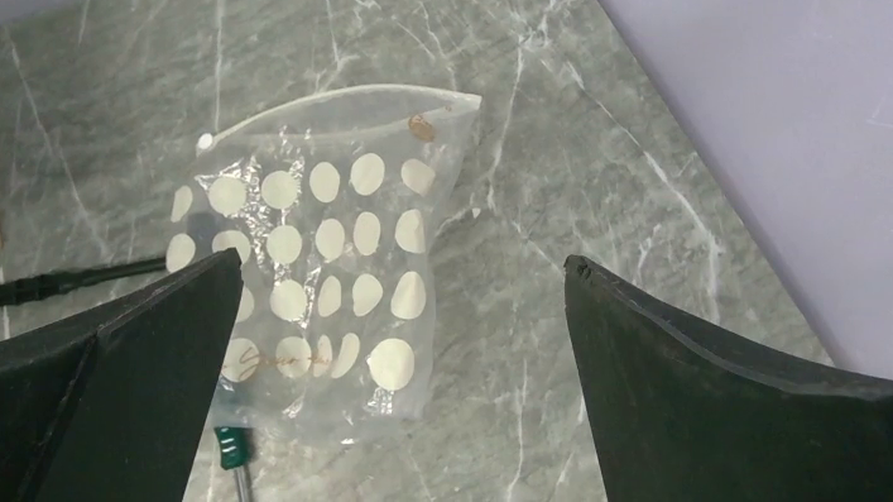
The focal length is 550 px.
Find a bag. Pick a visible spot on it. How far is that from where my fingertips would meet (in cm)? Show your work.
Where the fingertips would meet: pixel (397, 265), depth: about 14.9 cm
Bag: pixel (316, 261), depth: about 40.6 cm
Ahead = object depth - fingertip depth = 40.6 - 14.9 = 25.7 cm
Right of the fingertips: about -7.0 cm
Down from the fingertips: about 2.9 cm
Distance = sqrt(ahead^2 + right^2 + down^2) = sqrt(25.7^2 + (-7.0)^2 + 2.9^2) = 26.8 cm
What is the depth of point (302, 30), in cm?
54.1
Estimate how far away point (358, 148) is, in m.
0.401
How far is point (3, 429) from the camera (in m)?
0.066
